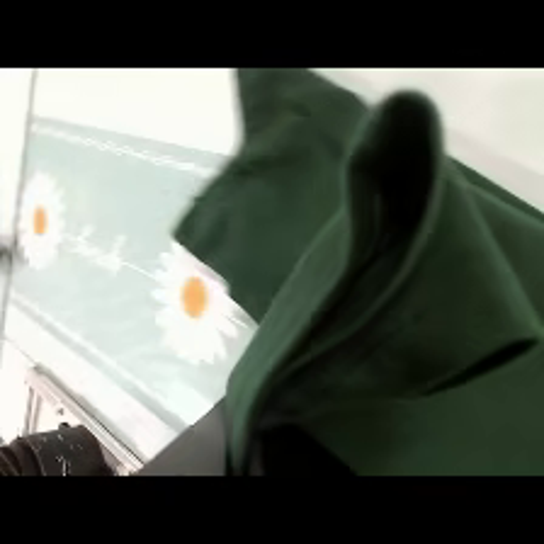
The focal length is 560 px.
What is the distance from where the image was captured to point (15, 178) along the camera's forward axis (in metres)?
0.789

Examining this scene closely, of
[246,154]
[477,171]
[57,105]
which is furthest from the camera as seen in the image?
[57,105]

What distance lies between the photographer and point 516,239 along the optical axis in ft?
1.044

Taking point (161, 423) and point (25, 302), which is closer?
point (161, 423)

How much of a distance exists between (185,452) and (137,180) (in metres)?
0.482

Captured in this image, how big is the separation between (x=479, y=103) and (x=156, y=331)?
361mm

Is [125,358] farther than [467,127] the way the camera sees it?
Yes

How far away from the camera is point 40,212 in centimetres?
74.6

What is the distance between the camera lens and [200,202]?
507 millimetres

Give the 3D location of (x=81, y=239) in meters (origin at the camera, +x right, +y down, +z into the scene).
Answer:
(-0.188, -0.077, 0.675)

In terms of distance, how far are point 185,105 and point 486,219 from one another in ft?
1.025

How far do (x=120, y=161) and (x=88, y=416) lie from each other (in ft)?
0.980

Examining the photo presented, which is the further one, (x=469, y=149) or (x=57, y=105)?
(x=57, y=105)

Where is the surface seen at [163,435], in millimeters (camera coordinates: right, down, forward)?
(-74, 137, 569)

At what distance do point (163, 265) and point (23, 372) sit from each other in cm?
35.4

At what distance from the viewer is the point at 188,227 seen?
51.9cm

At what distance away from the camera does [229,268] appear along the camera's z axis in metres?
0.482

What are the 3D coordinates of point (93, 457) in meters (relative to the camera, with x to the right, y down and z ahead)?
(-0.157, 0.172, 0.614)

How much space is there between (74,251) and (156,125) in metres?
0.211

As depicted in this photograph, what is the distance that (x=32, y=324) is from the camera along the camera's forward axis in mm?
774

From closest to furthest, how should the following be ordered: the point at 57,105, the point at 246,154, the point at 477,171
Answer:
the point at 477,171 → the point at 246,154 → the point at 57,105

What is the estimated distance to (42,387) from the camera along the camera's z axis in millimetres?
745

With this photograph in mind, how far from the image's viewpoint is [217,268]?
0.493 m
